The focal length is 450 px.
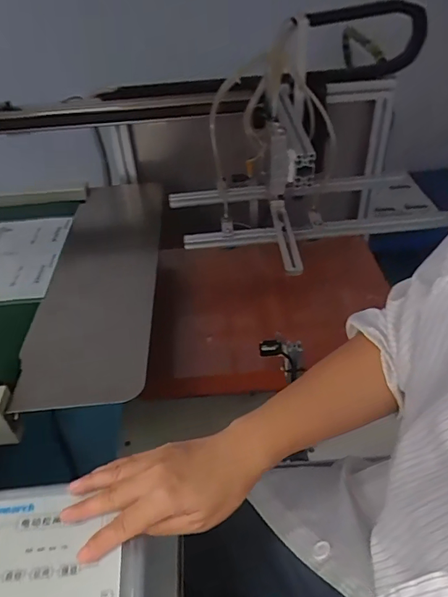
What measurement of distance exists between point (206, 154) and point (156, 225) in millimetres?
235

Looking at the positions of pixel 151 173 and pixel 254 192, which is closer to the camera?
pixel 254 192

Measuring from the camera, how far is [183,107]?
98.2 centimetres

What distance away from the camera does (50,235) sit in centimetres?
92.9

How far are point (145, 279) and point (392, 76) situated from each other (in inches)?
30.90

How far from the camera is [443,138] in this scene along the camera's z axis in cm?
112.6

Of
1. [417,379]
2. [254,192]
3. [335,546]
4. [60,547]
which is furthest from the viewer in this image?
[254,192]

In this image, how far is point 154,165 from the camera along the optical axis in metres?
1.168

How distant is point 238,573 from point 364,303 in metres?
0.560

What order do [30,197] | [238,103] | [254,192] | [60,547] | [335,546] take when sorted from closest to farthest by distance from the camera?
1. [60,547]
2. [335,546]
3. [254,192]
4. [238,103]
5. [30,197]

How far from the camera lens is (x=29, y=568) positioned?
366mm

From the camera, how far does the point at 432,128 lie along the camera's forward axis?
3.628 feet

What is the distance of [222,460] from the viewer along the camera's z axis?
14.91 inches

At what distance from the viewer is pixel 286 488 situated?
1.817ft

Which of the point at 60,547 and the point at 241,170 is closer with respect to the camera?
the point at 60,547

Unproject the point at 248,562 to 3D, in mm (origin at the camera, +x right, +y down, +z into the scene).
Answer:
(32, 351, 596)

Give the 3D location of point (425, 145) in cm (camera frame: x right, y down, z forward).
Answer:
(50.5, -38.4, 112.9)

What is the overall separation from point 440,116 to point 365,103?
0.702 ft

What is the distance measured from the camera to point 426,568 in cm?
25.2

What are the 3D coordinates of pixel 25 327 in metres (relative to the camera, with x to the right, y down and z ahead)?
(-0.641, 0.095, 1.430)

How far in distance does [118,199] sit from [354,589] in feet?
3.139

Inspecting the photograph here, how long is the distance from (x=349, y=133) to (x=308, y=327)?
0.486 meters

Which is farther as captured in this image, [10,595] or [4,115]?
[4,115]
